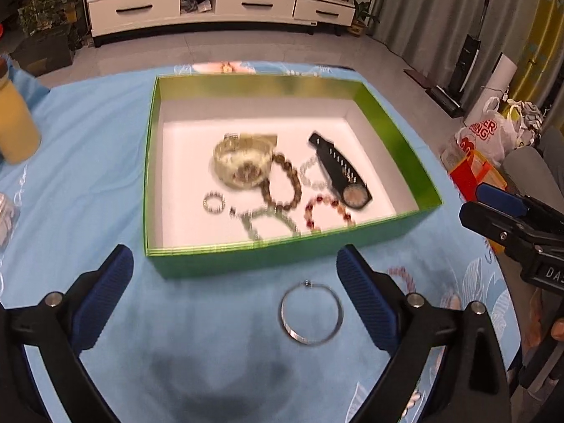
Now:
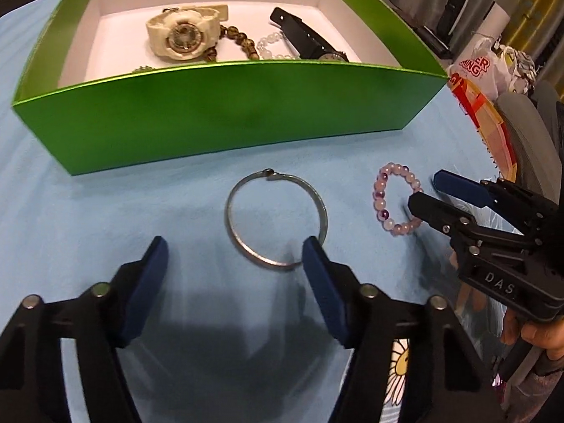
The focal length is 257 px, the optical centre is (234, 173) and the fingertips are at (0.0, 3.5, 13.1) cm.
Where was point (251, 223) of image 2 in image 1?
[295, 316]
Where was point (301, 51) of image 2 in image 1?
[332, 176]
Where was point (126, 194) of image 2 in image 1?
[207, 298]
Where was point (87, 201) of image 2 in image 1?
[179, 302]
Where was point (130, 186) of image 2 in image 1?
[210, 293]
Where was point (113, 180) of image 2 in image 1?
[196, 287]
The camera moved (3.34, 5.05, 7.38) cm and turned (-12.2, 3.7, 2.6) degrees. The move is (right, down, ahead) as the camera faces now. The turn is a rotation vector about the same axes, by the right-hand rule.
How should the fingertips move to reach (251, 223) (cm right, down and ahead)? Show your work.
Match in image 1: (295, 316)
Lens distortion: too large to triangulate
Estimated depth ≈ 14.3 cm
Right of the camera = (x − centre x) × depth ÷ focal length = (251 − 234) × 14.3 ÷ 257 = 0.9 cm
Down from the camera = (y − centre y) × depth ÷ focal length = (223 − 173) × 14.3 ÷ 257 = 2.8 cm
Offset = (right, down, depth) − fingertips = (0.9, 2.8, 14.3) − (0.0, 3.5, 13.1) = (0.9, -0.7, 1.2) cm
Would the fingertips close on that exact spot? maybe
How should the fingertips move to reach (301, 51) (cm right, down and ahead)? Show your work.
Match in image 1: (332, 176)
Lens distortion: too large to triangulate
Estimated depth ≈ 20.3 cm
Right of the camera ≈ 6.0 cm
Down from the camera ≈ -10.9 cm
Offset = (right, down, depth) − fingertips = (6.0, -10.9, 20.3) − (0.0, 3.5, 13.1) = (6.0, -14.4, 7.2) cm
Would the fingertips close on that exact spot? no
